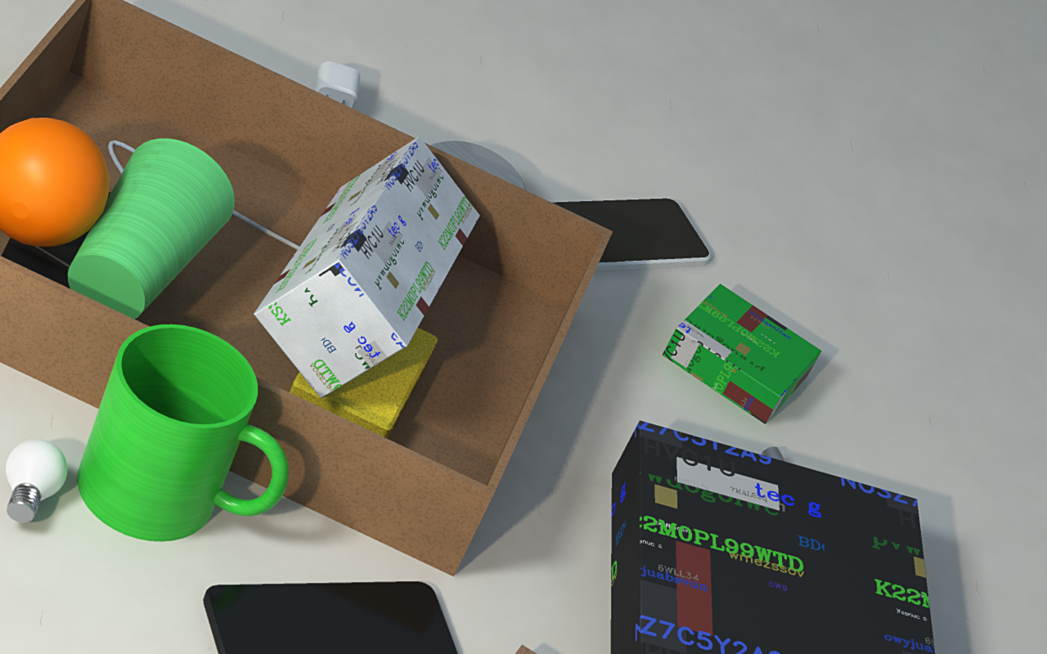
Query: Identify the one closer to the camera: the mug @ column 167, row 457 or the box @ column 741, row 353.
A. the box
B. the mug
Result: B.
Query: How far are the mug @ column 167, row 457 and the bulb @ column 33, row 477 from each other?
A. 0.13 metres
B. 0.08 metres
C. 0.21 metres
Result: B.
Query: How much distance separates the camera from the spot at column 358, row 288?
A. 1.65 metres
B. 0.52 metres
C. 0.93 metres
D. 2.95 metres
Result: A.
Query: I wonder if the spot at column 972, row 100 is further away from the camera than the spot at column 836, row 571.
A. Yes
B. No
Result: A.
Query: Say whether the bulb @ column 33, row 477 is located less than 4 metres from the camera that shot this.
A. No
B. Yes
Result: B.
